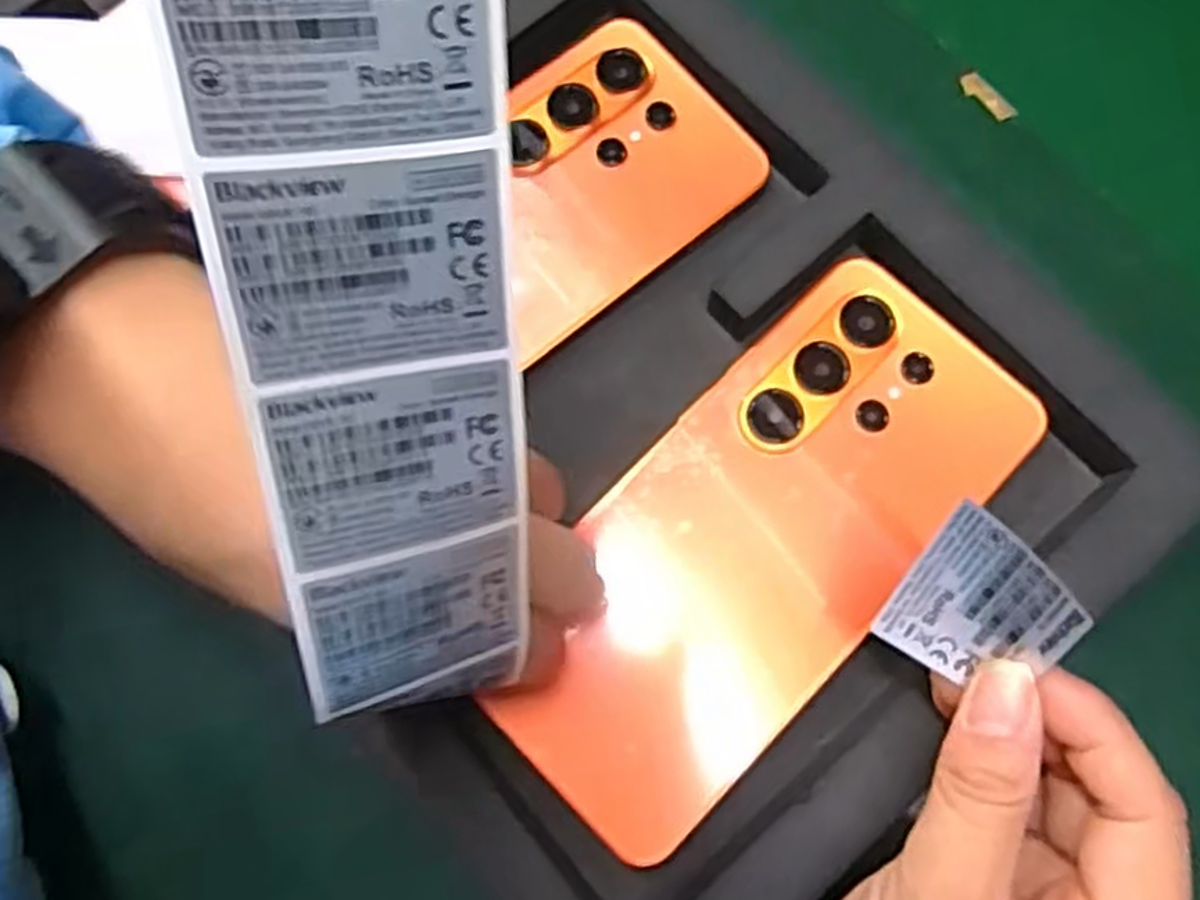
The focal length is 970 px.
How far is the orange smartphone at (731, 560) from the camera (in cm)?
27.3
